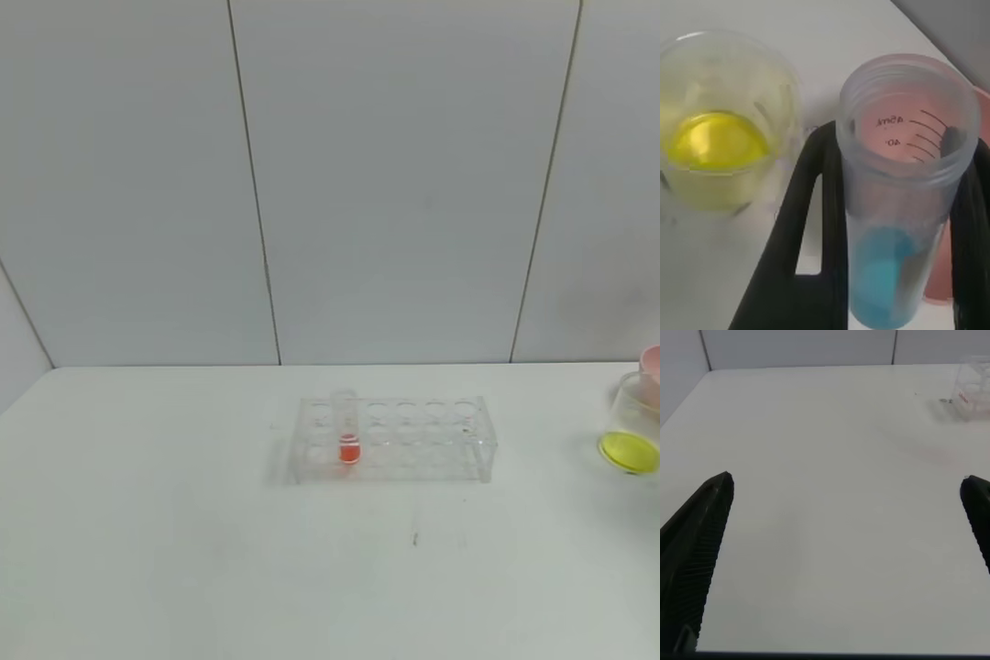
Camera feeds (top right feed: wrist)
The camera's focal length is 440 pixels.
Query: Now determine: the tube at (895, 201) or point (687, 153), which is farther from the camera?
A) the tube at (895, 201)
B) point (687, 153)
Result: B
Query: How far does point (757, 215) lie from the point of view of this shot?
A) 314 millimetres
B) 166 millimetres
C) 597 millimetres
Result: A
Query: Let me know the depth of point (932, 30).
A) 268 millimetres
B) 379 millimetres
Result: B
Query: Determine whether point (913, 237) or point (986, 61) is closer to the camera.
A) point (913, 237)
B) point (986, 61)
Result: A
